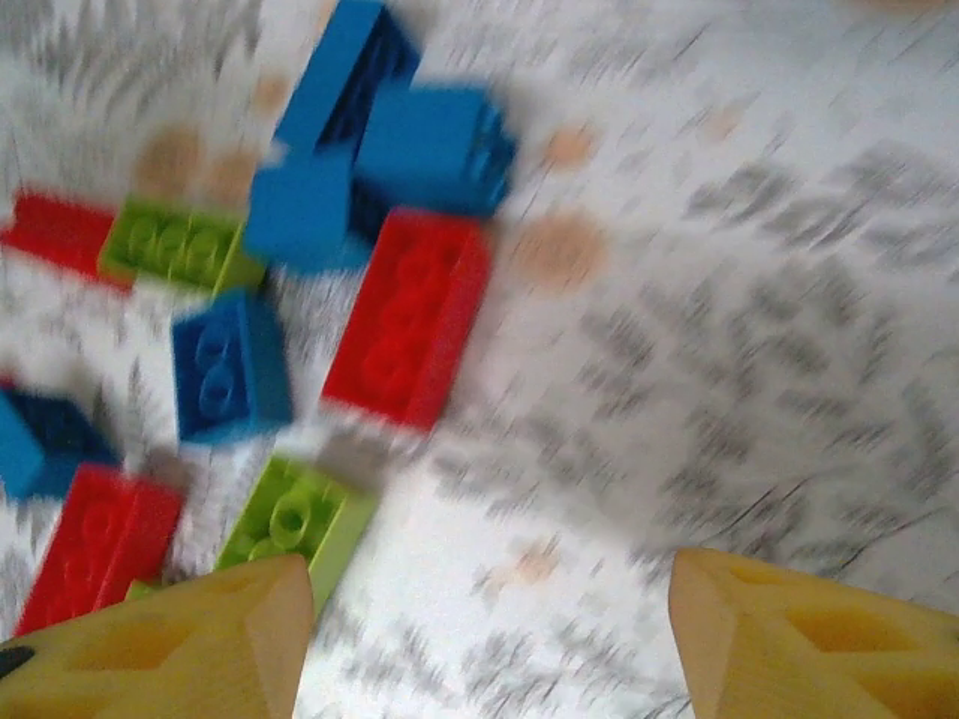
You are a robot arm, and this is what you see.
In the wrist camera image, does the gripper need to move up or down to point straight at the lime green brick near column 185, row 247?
up
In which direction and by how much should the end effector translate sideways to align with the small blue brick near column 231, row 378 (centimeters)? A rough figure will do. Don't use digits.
left nine centimetres
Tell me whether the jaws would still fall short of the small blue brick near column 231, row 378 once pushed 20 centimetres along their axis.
no
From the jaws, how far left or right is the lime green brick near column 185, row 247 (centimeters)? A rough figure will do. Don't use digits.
left eleven centimetres
